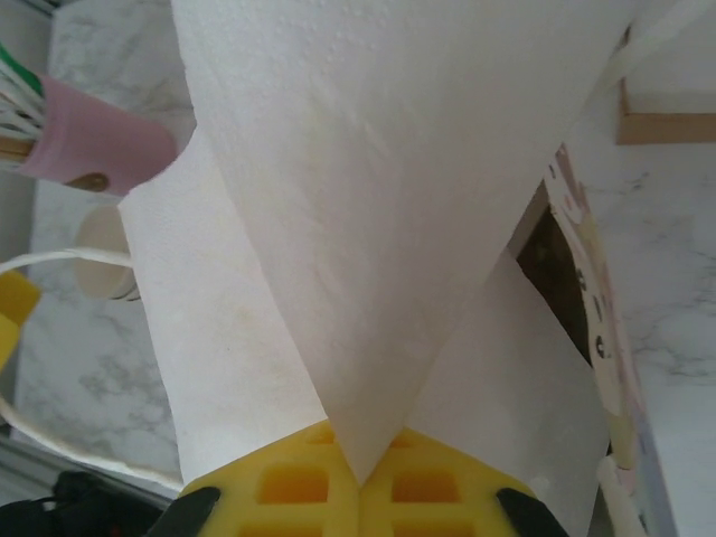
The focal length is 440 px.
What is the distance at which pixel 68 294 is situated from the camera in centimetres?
64.8

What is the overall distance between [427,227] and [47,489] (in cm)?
79.3

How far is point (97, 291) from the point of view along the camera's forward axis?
0.387 m

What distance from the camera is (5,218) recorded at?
710 millimetres

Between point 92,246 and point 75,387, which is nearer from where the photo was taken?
point 92,246

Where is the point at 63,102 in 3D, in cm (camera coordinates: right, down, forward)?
(-30.0, -17.3, 44.4)

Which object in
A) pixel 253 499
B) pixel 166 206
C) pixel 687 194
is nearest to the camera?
pixel 253 499

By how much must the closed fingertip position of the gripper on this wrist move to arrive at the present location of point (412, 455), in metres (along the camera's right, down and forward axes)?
(0.009, -0.005, -0.020)

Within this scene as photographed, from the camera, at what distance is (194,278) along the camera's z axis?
13.6cm

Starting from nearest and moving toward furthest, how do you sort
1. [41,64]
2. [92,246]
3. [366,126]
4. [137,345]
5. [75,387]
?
[366,126] < [92,246] < [137,345] < [75,387] < [41,64]

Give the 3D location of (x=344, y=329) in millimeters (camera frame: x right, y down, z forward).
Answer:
(-2, 10, 79)

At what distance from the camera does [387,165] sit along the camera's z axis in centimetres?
8.2

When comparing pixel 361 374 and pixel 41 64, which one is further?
pixel 41 64

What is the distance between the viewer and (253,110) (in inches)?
3.48

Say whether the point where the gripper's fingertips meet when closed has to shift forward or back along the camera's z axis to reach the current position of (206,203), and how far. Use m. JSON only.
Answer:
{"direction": "forward", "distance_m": 0.036}

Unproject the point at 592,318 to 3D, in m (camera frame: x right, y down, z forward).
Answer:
(0.056, 0.011, 0.105)

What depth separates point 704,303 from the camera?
1.001 ft

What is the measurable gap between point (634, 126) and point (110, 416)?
66.4 cm

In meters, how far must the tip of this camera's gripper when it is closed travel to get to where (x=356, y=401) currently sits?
0.021

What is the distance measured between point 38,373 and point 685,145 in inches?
33.29

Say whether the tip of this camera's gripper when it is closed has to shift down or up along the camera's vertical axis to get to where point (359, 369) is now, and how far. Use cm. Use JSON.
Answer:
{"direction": "up", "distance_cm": 1.9}

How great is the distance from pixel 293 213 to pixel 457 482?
5.5cm

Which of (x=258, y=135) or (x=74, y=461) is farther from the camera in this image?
(x=74, y=461)

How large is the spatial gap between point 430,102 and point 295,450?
6.7 cm

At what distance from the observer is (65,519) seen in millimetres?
516

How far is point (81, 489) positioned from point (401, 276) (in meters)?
0.679

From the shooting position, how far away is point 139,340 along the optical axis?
0.570m
